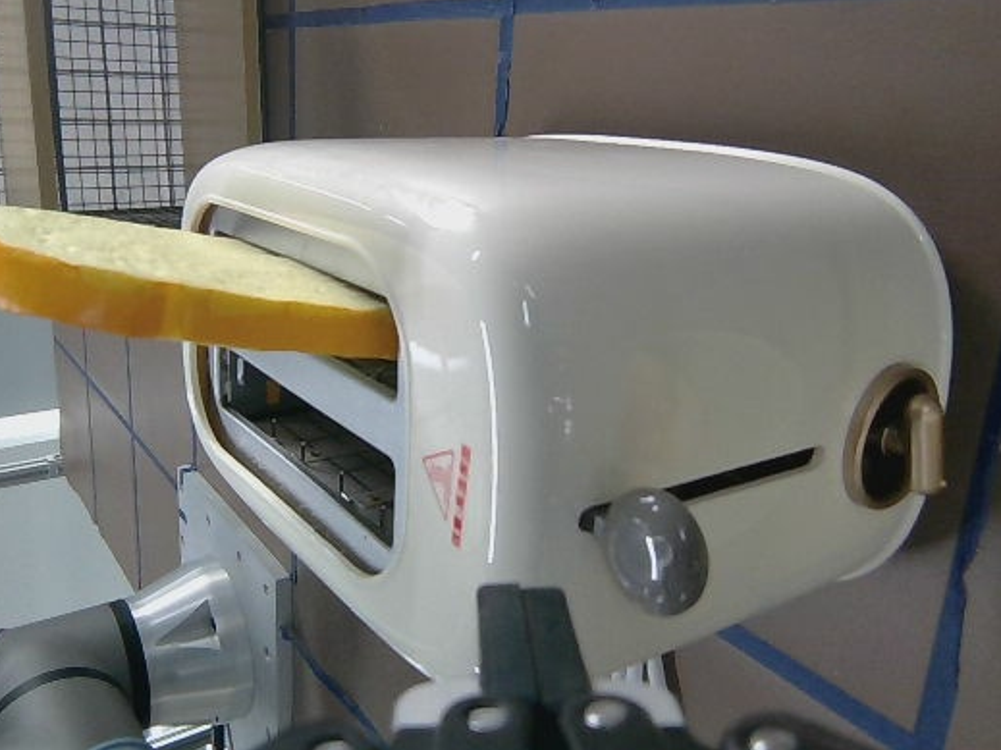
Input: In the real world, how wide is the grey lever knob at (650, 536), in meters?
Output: 0.019 meters
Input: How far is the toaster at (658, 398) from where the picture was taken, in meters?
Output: 0.188 meters
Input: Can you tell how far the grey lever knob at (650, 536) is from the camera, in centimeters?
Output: 16.9 centimeters
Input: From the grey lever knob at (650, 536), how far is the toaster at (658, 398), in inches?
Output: 1.2 inches
